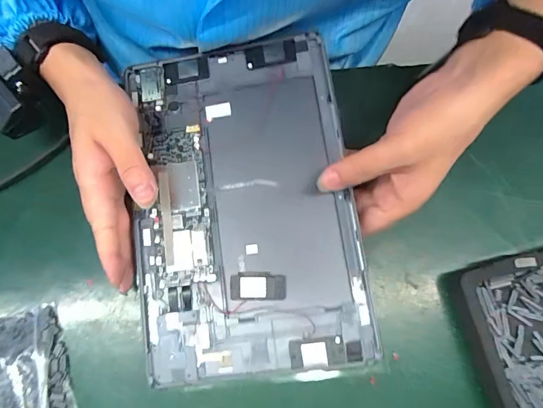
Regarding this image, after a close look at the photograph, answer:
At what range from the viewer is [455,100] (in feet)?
0.823

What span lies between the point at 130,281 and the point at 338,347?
0.160m

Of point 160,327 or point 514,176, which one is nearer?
point 160,327

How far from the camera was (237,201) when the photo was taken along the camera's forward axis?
0.306 metres

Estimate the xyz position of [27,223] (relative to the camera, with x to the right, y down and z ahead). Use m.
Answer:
(-0.211, 0.017, 0.329)

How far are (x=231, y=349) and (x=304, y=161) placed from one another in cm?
15.0

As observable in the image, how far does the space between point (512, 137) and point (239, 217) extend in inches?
10.02

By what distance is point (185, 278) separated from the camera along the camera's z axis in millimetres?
291

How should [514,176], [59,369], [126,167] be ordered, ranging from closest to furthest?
[126,167]
[59,369]
[514,176]

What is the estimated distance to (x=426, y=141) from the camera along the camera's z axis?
0.844 feet

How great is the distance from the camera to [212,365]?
28.0 centimetres

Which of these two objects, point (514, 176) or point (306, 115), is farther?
point (514, 176)

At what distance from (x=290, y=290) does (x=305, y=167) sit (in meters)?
0.094

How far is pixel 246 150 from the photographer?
31.5cm

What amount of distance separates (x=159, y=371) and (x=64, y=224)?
155 millimetres

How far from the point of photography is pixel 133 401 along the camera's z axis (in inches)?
11.65

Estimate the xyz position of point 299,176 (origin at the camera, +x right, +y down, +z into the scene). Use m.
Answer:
(0.021, -0.021, 0.307)

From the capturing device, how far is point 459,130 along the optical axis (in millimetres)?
254

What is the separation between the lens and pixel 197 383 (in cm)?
27.5

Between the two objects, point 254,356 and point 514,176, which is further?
point 514,176

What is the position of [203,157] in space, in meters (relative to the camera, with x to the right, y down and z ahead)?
(-0.054, -0.036, 0.311)

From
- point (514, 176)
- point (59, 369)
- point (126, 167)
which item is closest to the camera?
point (126, 167)

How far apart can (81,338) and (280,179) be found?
20.2cm
